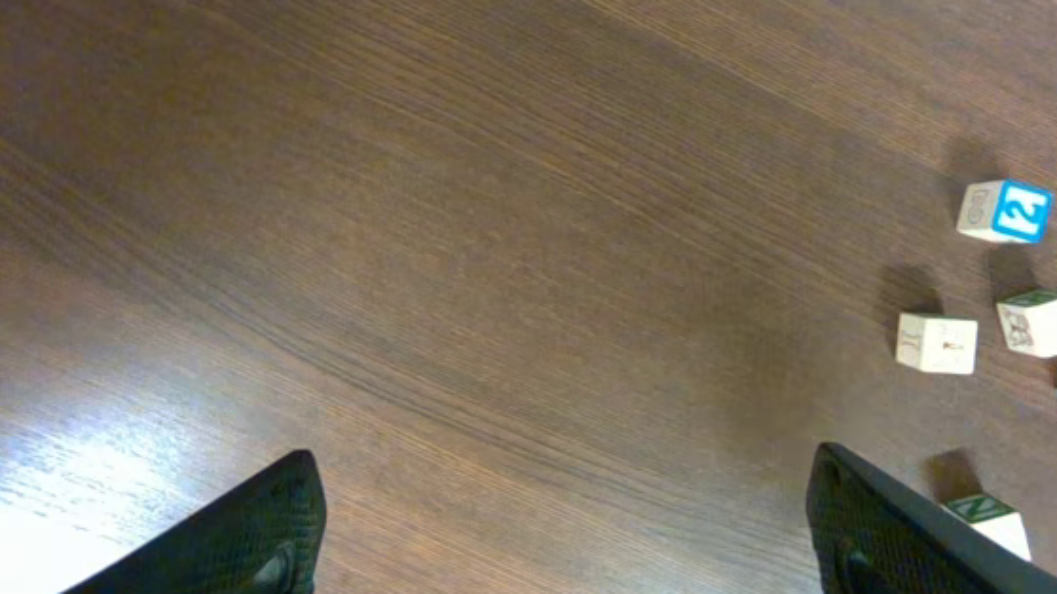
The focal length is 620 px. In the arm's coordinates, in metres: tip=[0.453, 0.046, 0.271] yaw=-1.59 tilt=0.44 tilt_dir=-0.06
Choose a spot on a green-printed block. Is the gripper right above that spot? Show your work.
Green-printed block: at (980, 507)
Where the gripper would land: (559, 313)
Gap right in the picture: about 0.254 m
Gap up in the picture: about -0.112 m
Picture right, in the arm's axes = (cos(yaw), sin(yaw)) = (cos(-1.59), sin(-1.59)) = (-0.019, -1.000)
Picture up, in the arm's axes = (-sin(yaw), cos(yaw)) = (1.000, -0.019)
Move = gap right * picture right + gap up * picture up = 0.254 * (-0.019, -1.000) + (-0.112) * (1.000, -0.019) = (-0.117, -0.252) m
Target = tip + move = (0.453, 0.046) + (-0.117, -0.252) = (0.336, -0.206) m
Distance to move = sqrt((-0.117)^2 + (-0.252)^2) = 0.278 m
Lined up (within 0.02 m)? 0.278 >= 0.02, so no
